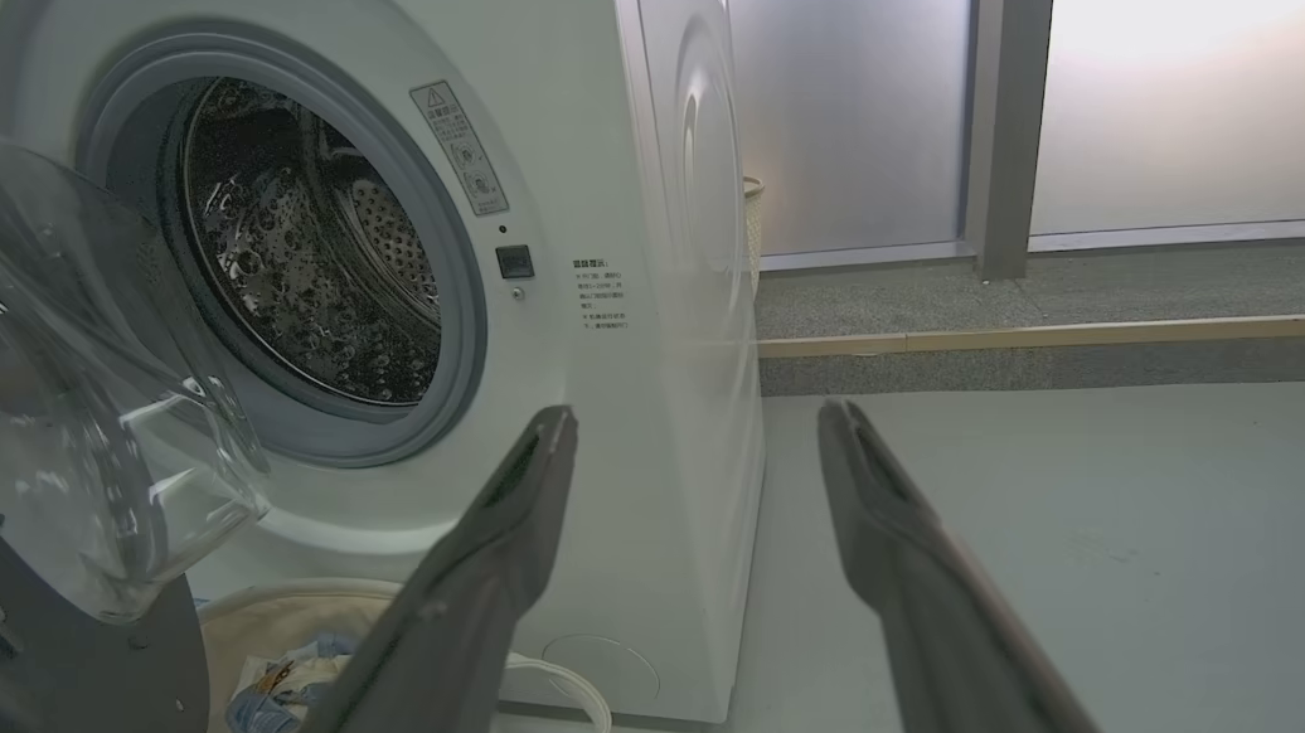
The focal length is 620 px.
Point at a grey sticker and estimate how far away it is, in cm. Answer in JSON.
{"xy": [433, 95], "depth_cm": 36.1}
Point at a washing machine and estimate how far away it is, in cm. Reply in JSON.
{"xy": [383, 79], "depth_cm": 36.2}
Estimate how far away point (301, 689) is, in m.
0.43
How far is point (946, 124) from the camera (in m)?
1.22
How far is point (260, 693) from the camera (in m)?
0.43
